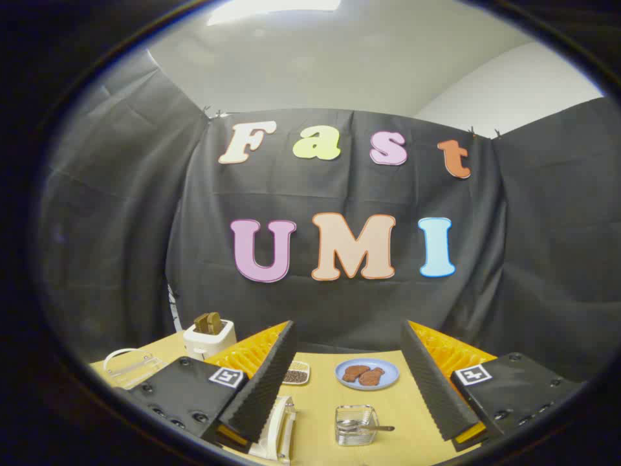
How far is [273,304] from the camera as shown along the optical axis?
86.3 centimetres

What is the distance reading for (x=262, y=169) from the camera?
0.985 meters

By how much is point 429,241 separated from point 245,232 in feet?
2.691

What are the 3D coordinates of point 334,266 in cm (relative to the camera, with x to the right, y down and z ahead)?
(9.5, 16.0, 86.0)

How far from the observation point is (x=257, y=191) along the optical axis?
96.4cm

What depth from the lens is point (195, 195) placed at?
1004 mm

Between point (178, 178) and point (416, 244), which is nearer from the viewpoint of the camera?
point (416, 244)

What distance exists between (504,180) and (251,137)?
4.719 feet

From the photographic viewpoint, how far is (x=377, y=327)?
2.568 feet

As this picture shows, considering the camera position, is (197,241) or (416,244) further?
(197,241)

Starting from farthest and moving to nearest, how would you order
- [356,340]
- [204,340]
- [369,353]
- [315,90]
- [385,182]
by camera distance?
[315,90]
[385,182]
[356,340]
[369,353]
[204,340]

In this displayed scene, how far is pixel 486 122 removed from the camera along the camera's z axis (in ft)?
2.984

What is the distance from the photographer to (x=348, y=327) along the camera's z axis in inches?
31.71

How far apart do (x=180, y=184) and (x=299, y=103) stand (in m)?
1.716

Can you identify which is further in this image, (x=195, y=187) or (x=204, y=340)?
(x=195, y=187)

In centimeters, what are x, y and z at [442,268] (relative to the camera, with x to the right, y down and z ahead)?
(57.4, 18.1, 78.8)

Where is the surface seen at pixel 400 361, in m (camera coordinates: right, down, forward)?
(0.295, 0.532, 0.576)

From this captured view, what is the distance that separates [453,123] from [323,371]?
2.195 meters

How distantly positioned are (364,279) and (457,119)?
1.778 meters

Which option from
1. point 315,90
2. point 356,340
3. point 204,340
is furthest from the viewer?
point 315,90

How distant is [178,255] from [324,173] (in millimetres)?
883

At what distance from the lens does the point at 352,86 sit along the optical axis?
5.647 ft

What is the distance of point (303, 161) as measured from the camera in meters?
0.968
